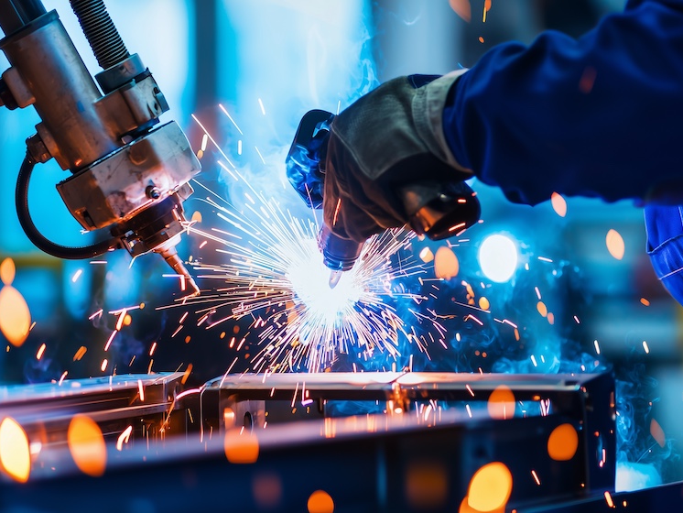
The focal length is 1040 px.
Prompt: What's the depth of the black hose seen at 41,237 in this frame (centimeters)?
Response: around 102.3 cm

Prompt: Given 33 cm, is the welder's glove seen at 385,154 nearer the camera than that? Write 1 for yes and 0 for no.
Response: 0

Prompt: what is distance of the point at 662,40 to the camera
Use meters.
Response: around 0.722 m

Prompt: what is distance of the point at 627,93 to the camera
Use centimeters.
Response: around 72.5 cm

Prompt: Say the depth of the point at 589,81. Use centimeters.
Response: around 73.2 cm

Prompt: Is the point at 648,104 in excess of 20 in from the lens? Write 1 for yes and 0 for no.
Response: 1

